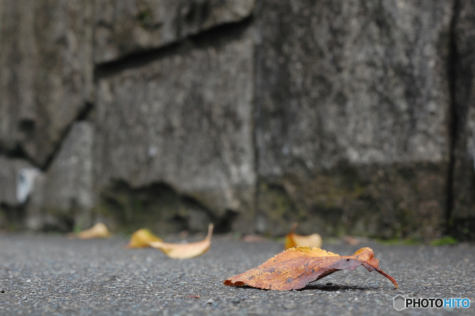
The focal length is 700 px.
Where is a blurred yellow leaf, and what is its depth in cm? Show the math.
Location: (184, 247)
Endpoints: (150, 245), (210, 243)
Span in the image = sqrt((210 - 150)**2 + (245 - 243)**2) = 60 px
Physical span ~ 4.7 cm
Depth = focal length * physical span / span in the image = 700 * 4.7 / 60 = 54.8 cm
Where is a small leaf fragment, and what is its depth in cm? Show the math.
Location: (304, 268)
Endpoints: (222, 282), (376, 259)
Span in the image = sqrt((376 - 222)**2 + (282 - 259)**2) = 156 px
Physical span ~ 8.8 cm
Depth = focal length * physical span / span in the image = 700 * 8.8 / 156 = 39.5 cm
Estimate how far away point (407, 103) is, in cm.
60.1
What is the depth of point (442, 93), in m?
0.59
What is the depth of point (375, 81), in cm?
61.8
